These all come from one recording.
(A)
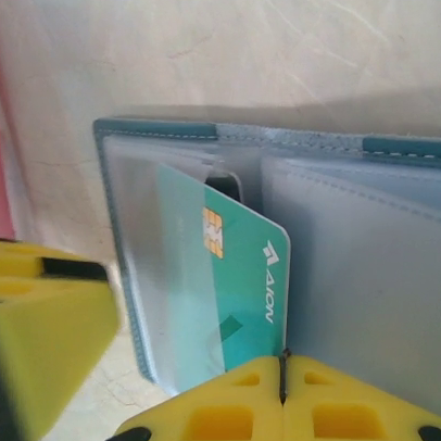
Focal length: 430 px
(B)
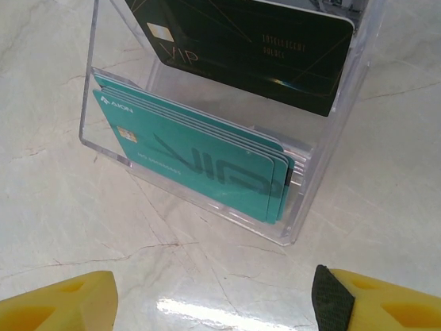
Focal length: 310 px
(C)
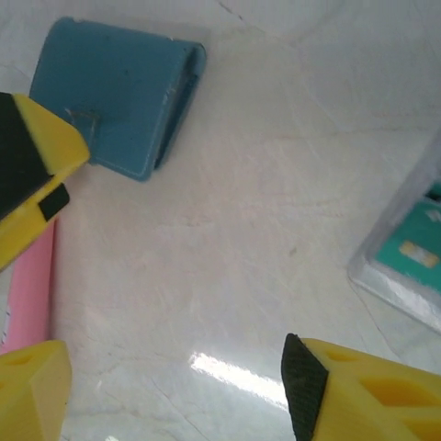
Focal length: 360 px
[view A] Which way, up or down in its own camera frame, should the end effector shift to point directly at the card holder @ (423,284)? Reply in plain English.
I'd say up.

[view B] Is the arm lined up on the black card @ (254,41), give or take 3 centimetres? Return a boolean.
false

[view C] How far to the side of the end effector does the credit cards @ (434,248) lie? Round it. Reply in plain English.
Best guess: 8 centimetres right.

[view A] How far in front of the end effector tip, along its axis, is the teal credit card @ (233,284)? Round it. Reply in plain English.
2 centimetres along the approach axis.

